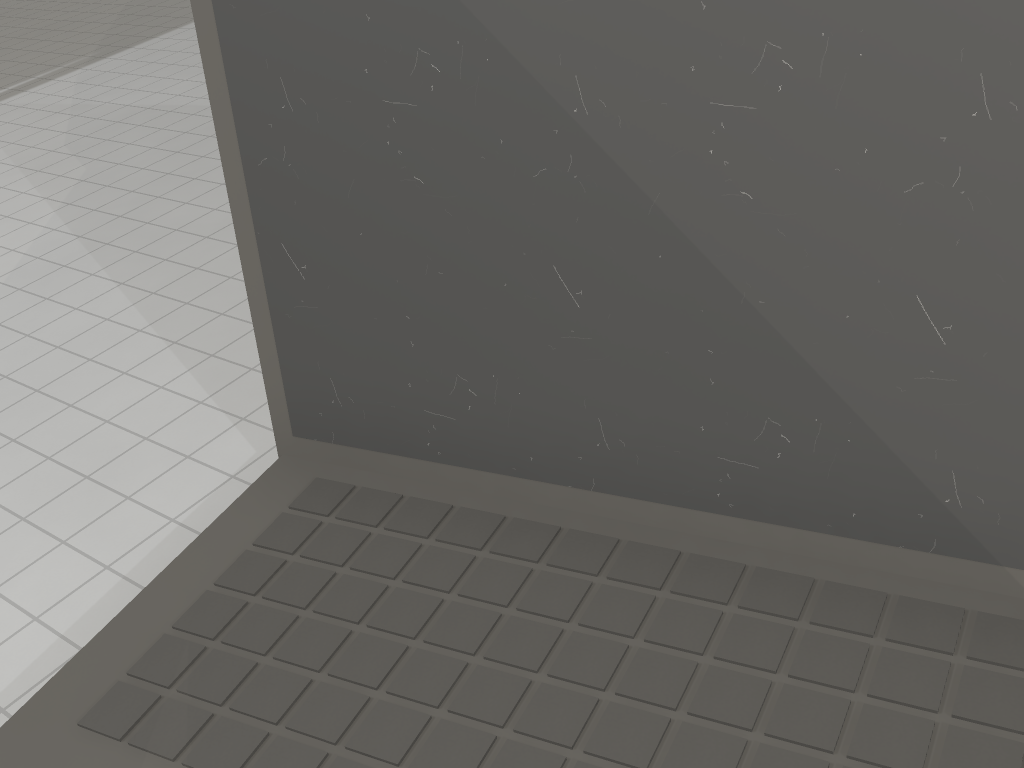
The surface at (x=730, y=495) lies at a distance from the surface at (x=58, y=447) of about 278 mm.
The surface at (x=878, y=364) lies at a distance from the surface at (x=245, y=93) of about 200 mm.
The surface at (x=600, y=157) lies at a distance from the surface at (x=900, y=377) of about 94 mm.
